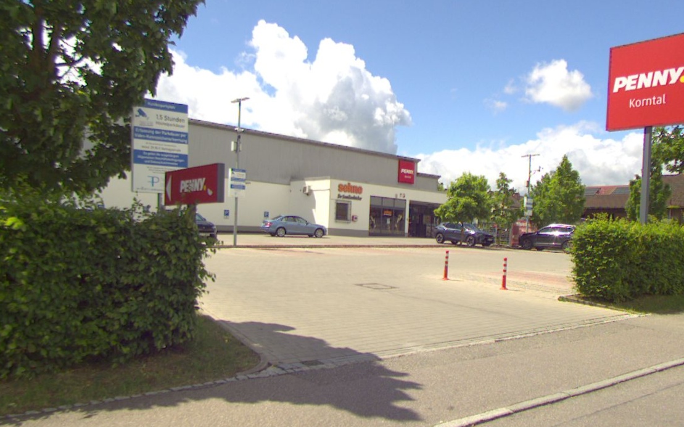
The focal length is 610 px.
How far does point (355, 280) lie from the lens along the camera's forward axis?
14.1m

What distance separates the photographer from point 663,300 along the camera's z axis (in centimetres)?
1326

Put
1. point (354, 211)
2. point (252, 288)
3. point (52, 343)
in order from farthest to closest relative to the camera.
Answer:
point (354, 211), point (252, 288), point (52, 343)

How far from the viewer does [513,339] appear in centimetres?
870

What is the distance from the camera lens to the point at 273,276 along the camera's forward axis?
1372 cm

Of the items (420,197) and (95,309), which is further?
(420,197)

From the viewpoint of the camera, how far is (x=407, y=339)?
8223mm

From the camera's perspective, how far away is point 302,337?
7.89m

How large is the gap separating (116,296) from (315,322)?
3425 mm

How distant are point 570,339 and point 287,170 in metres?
41.9

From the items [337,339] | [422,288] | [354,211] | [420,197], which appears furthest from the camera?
[420,197]

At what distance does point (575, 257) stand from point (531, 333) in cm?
470

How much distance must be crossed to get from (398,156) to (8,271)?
53.1 metres

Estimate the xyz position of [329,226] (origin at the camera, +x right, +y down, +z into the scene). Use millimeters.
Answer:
(-919, 940, 45741)

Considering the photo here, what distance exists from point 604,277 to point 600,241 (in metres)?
0.74

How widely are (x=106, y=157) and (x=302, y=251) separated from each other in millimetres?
16746

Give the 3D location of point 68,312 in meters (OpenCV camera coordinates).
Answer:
(-2.61, 0.91, 5.85)

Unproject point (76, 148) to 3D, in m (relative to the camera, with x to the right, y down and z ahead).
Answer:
(-3.75, -0.88, 8.78)

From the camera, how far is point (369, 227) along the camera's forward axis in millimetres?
48294

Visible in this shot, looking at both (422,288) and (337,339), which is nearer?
(337,339)

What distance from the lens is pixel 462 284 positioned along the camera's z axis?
14684 millimetres

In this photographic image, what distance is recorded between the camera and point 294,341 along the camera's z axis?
7.69 meters

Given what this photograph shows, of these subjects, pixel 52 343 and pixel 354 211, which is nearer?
pixel 52 343
